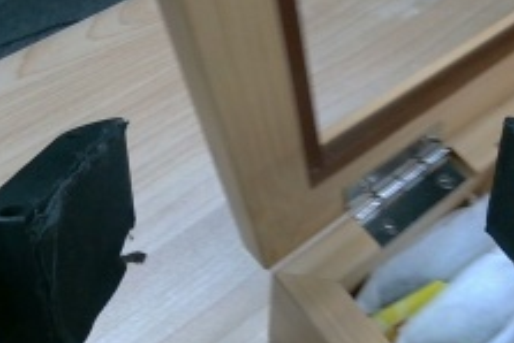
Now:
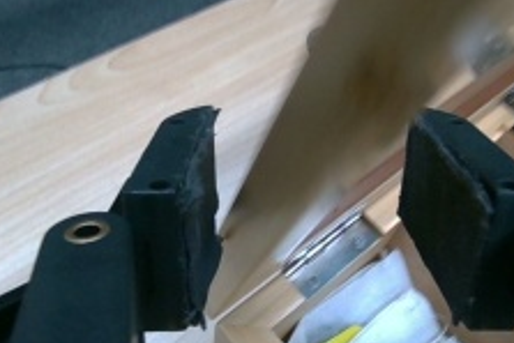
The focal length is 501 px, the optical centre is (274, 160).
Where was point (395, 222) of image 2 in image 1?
[490, 160]
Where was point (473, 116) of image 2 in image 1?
out of view
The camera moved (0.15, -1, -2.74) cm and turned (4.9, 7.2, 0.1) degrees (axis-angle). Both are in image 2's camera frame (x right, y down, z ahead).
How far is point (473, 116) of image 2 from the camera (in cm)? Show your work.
Match in image 1: out of view, so can't triangulate
Depth by eye ≈ 21.5 cm
